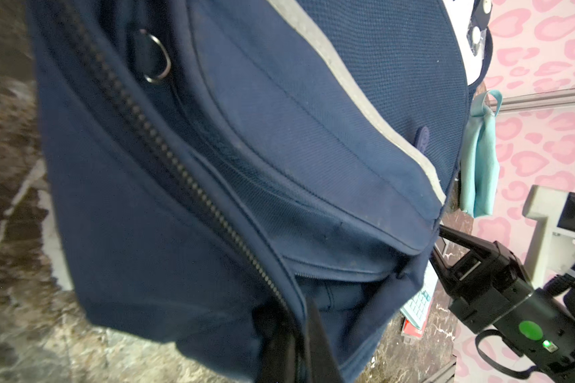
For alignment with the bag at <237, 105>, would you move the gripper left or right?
Left

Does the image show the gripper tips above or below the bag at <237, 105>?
Below

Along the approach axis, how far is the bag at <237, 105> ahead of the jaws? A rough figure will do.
Around 11 millimeters

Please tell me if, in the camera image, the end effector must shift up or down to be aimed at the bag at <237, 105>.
Up

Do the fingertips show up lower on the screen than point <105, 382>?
No

